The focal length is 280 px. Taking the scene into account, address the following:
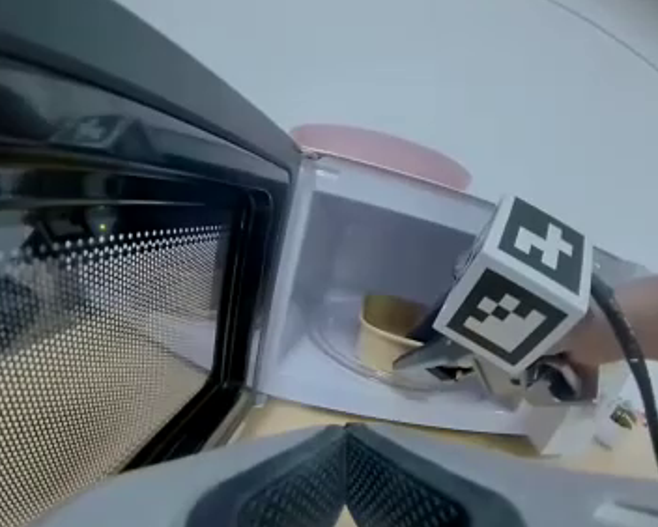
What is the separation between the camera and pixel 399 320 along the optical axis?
432mm

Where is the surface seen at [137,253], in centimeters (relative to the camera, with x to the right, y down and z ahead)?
(-7.6, -0.5, 10.1)

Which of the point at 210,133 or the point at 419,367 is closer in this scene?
the point at 210,133

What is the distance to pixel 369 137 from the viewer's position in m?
0.259

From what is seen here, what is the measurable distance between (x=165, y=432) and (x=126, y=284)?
0.325ft

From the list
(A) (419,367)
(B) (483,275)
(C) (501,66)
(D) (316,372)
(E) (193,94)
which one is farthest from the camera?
(C) (501,66)

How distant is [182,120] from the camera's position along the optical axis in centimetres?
8.2

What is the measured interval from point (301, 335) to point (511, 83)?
0.578 metres

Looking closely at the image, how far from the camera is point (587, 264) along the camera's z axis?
0.121 m

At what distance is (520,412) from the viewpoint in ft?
0.860

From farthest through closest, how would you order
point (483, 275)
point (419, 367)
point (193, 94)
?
point (419, 367), point (483, 275), point (193, 94)

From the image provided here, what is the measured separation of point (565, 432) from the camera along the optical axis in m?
0.232

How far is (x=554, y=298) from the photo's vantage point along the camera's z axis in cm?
11.3

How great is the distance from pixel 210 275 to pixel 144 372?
0.064m

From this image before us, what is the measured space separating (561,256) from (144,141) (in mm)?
188

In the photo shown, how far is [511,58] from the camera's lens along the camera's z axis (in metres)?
0.414

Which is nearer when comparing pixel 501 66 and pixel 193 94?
pixel 193 94

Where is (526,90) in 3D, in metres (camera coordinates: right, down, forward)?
(0.366, -0.336, 0.423)

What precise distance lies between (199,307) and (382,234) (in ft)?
1.316

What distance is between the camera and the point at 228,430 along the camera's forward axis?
18.9 centimetres

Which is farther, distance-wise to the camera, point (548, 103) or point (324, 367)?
point (548, 103)

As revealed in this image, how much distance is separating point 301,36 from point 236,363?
0.564 m

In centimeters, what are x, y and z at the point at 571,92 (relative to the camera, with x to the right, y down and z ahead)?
(47.2, -35.3, 40.7)
